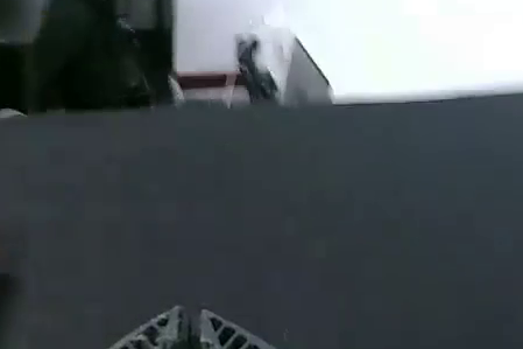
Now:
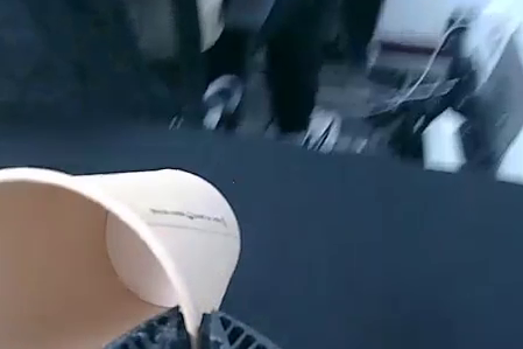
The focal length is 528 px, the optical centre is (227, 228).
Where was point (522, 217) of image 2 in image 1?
[361, 121]
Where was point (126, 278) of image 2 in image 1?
out of view
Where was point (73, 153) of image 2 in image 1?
out of view
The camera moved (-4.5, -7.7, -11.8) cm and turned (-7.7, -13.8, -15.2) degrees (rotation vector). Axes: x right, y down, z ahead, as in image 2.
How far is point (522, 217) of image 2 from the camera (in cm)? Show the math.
In image 1: (361, 121)
Lens distortion: small
Without the rotation = (361, 121) rotated by (7.7, 13.8, 15.2) degrees = (553, 93)
Shift in y = 93 − 217 = -124 px
Pixels from centre = 93 − 228 = -135 px
Depth = (focal length × move down − pixels from centre × move ahead) / shift = (528 × (-7.7) − (-135) × (-11.8)) / (-124) = (-4065.6 − 1593) / (-124) = -5658.6 / (-124) = 45.6 cm
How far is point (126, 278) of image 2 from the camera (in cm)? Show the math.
In image 1: out of view, so can't triangulate
Depth by eye ≈ 21.4 cm
